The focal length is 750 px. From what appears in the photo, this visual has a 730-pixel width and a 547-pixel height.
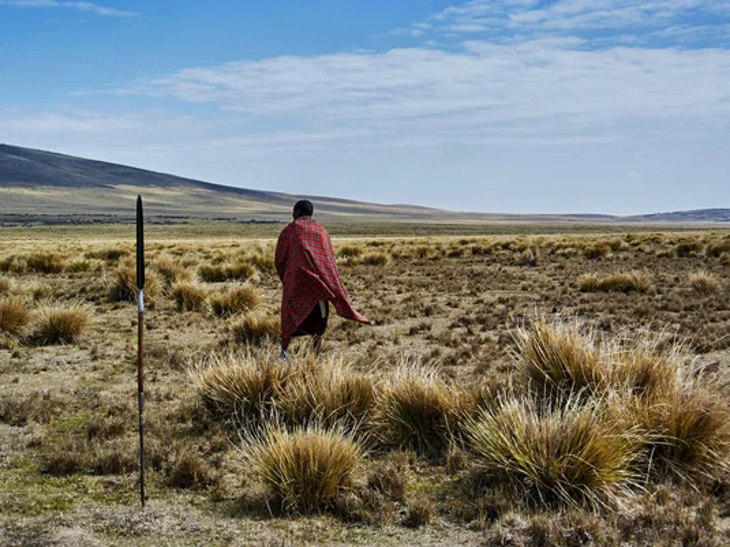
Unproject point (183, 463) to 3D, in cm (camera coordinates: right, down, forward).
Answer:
(-143, 149, 587)

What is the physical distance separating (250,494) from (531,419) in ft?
7.04

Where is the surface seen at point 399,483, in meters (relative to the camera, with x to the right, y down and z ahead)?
(0.25, 1.53, 5.43)

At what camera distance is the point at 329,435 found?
18.1 feet

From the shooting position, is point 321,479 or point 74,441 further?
point 74,441

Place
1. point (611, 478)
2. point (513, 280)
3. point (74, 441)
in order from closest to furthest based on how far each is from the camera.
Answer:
point (611, 478)
point (74, 441)
point (513, 280)

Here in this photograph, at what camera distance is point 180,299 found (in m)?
16.6

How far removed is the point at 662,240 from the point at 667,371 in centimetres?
3931

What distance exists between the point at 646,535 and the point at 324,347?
7.57 metres

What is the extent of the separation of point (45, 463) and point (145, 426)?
1095 mm

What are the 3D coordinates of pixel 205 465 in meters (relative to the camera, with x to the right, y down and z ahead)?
(-1.27, 1.53, 5.91)

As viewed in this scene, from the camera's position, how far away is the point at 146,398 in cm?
841

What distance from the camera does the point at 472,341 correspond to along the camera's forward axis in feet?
39.5

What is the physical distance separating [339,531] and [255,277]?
18.4 metres

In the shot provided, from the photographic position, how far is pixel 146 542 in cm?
472

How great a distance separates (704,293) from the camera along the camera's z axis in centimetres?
1779

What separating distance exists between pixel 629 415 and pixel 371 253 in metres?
28.1

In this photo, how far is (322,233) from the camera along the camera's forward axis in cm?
877

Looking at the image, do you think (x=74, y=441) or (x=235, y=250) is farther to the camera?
(x=235, y=250)

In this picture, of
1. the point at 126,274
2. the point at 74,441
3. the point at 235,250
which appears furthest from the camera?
the point at 235,250

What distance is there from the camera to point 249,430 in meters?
7.02

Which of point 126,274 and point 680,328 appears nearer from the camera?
point 680,328

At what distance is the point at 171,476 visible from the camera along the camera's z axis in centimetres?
579
